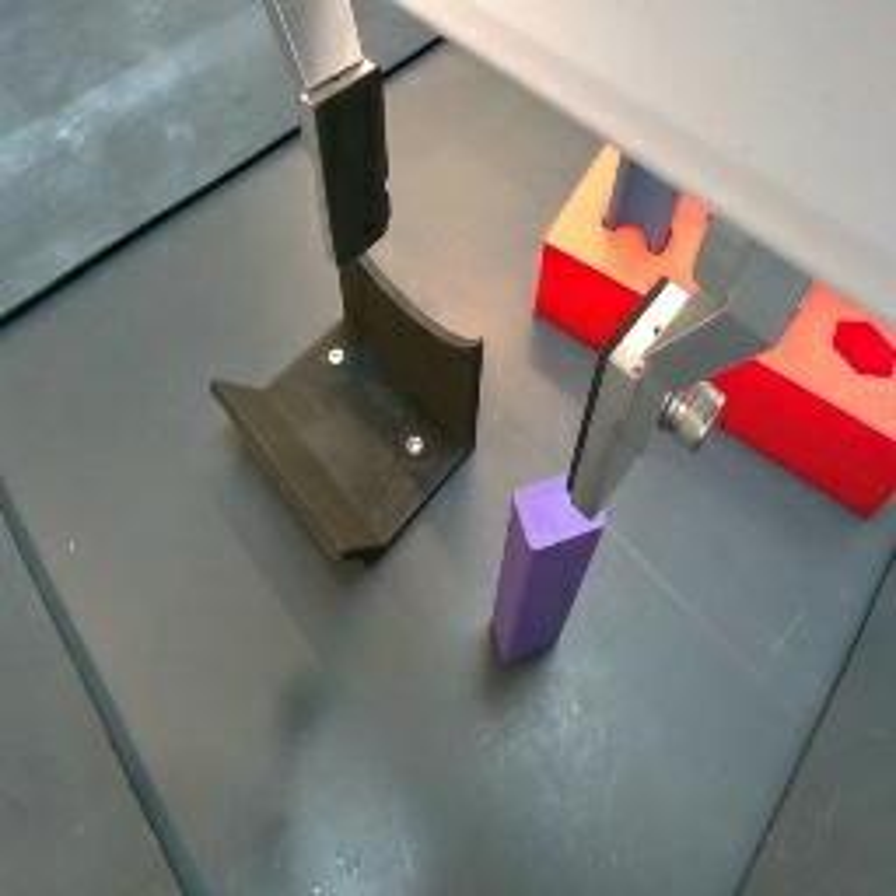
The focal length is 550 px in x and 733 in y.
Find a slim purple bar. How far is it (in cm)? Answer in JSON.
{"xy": [547, 547], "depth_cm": 20.7}
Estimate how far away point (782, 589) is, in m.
0.305
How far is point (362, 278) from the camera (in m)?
0.336
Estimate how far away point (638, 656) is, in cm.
29.0
